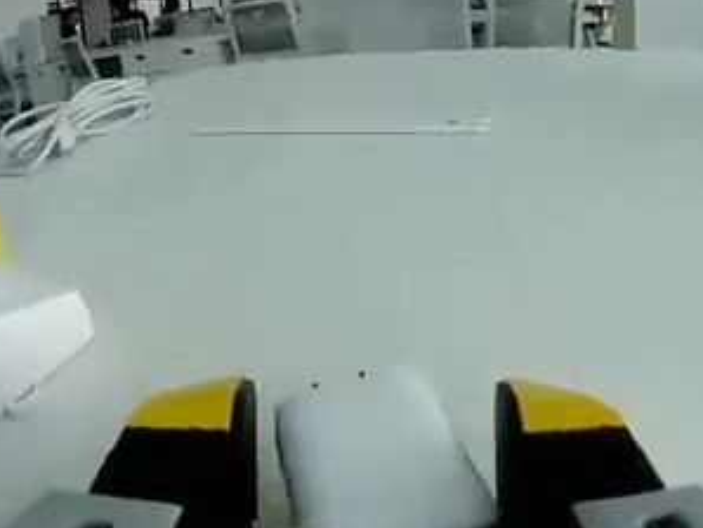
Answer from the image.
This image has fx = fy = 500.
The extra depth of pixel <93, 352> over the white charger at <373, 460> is 9 cm.
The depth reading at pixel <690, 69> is 57 cm.
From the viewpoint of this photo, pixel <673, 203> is 23 cm away.
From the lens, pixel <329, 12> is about 119 cm away.
